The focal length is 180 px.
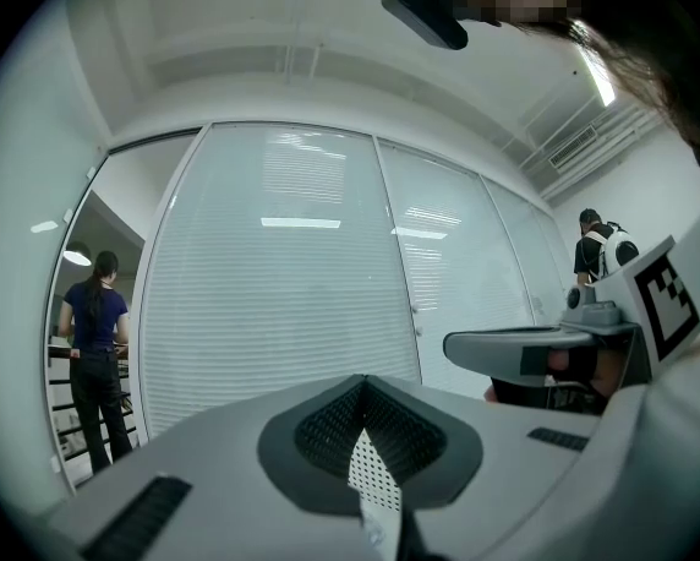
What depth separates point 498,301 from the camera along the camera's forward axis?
85.3 centimetres

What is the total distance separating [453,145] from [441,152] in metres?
0.337

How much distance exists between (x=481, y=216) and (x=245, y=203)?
137.5 centimetres

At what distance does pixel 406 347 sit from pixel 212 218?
0.880 meters

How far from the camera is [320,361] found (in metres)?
0.563

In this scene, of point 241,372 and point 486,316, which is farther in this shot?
point 486,316

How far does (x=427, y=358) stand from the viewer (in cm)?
65.2

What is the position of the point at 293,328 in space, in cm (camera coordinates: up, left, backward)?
(-15.5, 18.4, -57.3)

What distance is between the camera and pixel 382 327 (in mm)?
653

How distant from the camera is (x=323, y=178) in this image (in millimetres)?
787

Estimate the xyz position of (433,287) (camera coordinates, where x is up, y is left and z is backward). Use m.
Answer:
(-0.028, -0.369, -0.764)

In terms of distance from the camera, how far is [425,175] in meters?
1.023

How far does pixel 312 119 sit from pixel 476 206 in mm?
1194

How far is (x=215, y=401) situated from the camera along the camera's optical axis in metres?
0.435

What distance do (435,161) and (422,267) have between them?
0.919 m

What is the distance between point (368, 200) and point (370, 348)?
64.6cm

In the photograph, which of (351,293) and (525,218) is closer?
(351,293)

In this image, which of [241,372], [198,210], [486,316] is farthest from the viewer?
[486,316]

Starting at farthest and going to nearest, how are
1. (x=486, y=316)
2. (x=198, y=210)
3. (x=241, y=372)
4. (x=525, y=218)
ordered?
1. (x=525, y=218)
2. (x=486, y=316)
3. (x=198, y=210)
4. (x=241, y=372)

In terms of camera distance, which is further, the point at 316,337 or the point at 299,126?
the point at 299,126

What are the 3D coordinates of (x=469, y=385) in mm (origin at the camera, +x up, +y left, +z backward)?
(-463, -524, -651)

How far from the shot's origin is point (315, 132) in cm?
87.2

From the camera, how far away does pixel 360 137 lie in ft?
3.154
